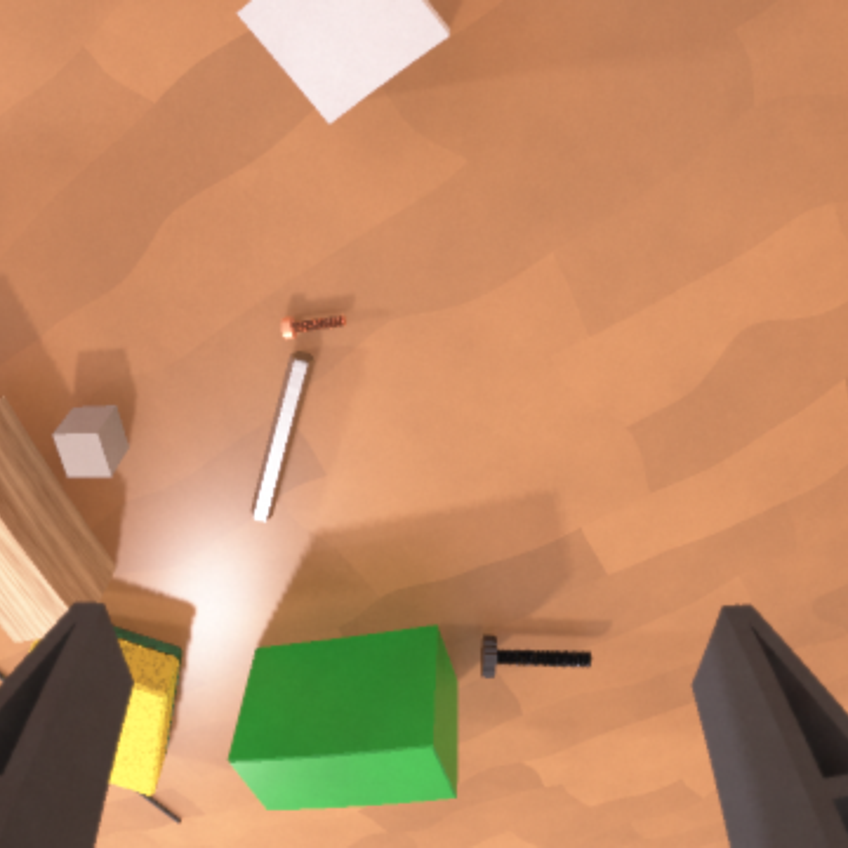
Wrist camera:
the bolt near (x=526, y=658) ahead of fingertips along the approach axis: 0.16m.
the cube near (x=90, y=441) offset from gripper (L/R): 0.12m left.
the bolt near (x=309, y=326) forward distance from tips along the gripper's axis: 0.17m.
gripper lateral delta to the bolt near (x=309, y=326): 0.03m left.
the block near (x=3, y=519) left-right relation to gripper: Left.
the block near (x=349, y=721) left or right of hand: Left.
